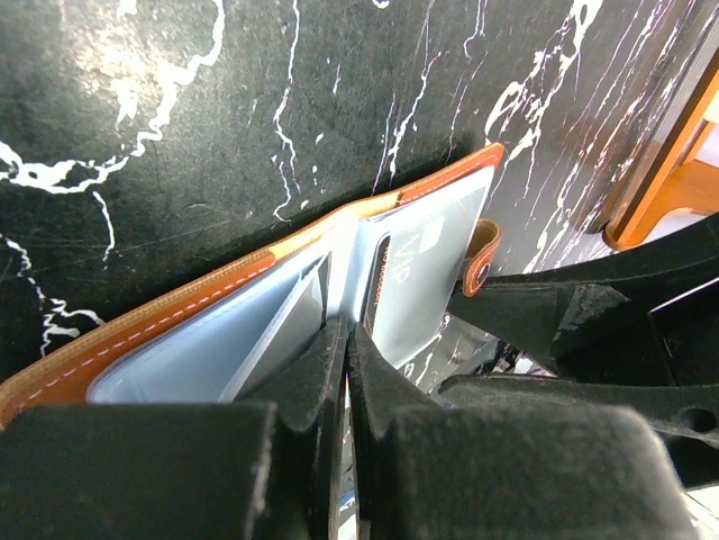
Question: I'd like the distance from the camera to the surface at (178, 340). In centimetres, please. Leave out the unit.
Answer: 8.9

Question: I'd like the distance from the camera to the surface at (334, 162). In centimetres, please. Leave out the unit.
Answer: 10.8

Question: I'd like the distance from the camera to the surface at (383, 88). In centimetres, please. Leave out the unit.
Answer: 10.6

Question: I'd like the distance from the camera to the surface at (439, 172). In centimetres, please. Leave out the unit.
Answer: 13.6

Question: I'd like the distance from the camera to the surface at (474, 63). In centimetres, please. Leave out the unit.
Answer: 12.8

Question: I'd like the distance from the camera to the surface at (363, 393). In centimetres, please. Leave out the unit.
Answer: 8.5

